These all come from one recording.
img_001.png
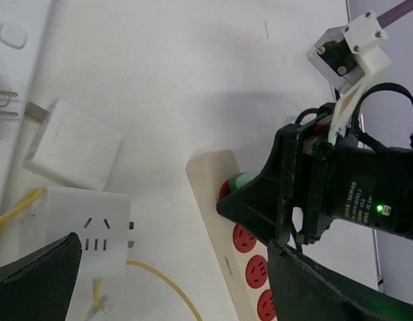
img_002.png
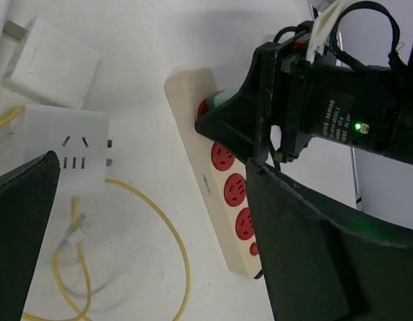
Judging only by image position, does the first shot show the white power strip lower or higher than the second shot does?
lower
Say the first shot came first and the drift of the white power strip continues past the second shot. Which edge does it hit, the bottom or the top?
the top
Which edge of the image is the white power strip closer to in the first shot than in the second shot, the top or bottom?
bottom
